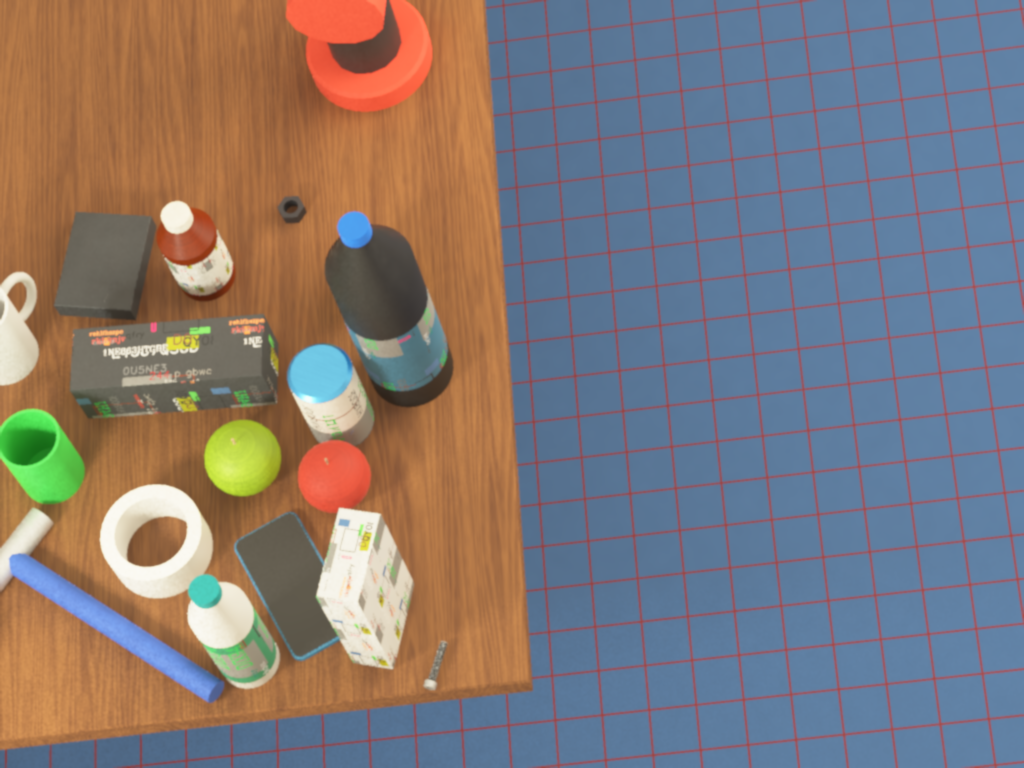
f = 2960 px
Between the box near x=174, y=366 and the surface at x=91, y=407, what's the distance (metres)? 0.1
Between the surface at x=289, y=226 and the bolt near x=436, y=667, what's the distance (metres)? 0.5
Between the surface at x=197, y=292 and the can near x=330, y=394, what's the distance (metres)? 0.3
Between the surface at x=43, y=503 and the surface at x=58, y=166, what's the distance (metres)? 0.4
